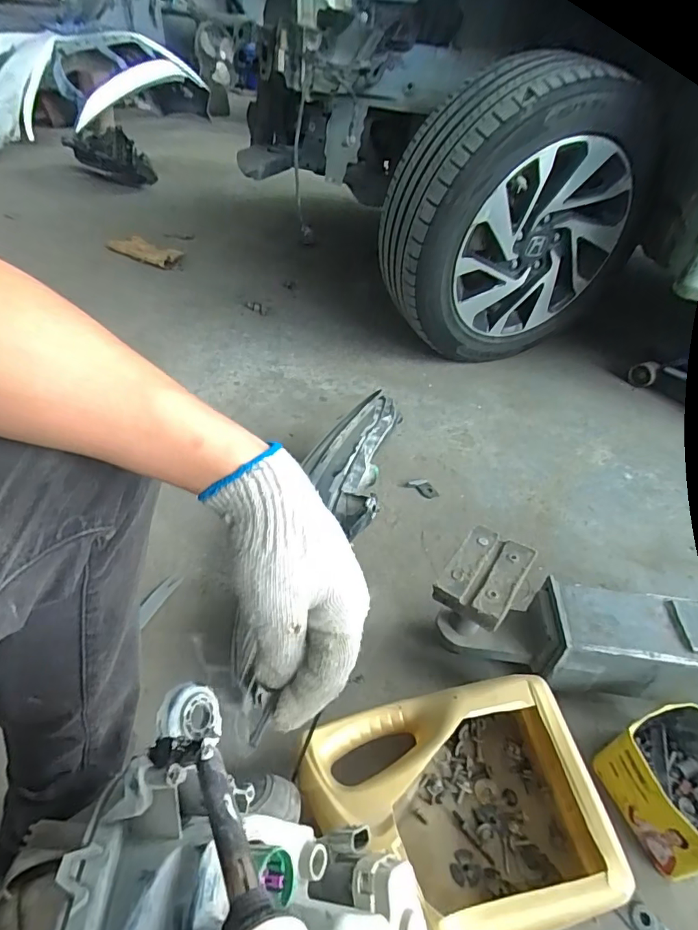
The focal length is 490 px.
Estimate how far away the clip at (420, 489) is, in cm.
92.7
